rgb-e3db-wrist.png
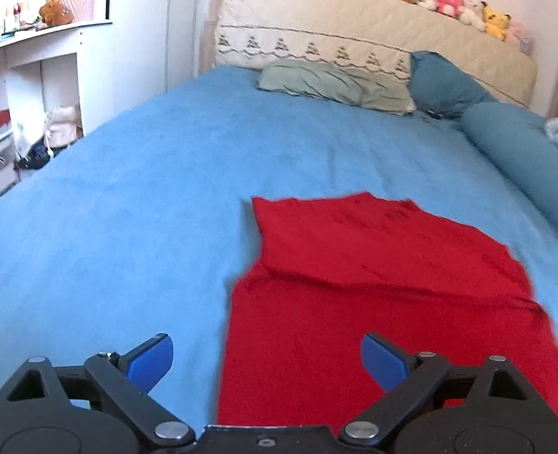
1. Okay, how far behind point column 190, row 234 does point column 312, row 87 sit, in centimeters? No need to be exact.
80cm
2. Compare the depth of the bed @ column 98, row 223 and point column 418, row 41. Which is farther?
point column 418, row 41
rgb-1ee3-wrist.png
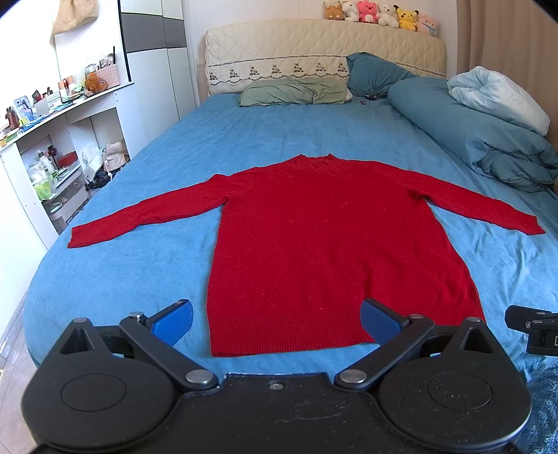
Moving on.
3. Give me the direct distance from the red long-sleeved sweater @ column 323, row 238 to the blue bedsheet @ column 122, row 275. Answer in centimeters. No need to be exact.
38cm
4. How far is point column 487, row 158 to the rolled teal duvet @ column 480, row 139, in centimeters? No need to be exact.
7cm
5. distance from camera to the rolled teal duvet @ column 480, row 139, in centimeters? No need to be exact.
57cm
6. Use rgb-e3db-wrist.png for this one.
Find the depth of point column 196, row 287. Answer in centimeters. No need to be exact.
33cm
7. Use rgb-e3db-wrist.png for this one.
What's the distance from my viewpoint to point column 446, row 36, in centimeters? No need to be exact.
130cm
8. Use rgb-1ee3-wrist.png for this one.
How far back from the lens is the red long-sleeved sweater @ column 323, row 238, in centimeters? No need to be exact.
46cm
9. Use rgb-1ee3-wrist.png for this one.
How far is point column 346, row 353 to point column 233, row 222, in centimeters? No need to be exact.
33cm
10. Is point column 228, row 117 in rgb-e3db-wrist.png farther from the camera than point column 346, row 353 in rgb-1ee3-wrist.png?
yes
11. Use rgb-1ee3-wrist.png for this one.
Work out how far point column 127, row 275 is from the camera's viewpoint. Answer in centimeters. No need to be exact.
42cm
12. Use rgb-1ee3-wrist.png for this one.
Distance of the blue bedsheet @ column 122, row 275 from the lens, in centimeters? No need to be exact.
42cm
